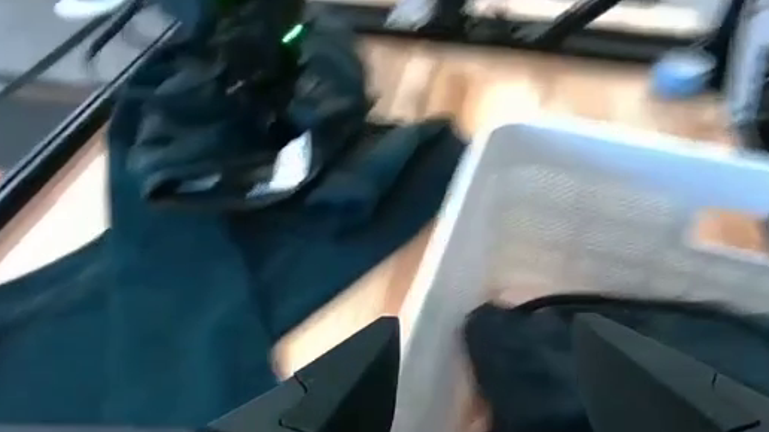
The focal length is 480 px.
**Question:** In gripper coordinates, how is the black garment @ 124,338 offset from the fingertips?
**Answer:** Shift 25.8 centimetres to the left, 13.9 centimetres down and 23.4 centimetres forward.

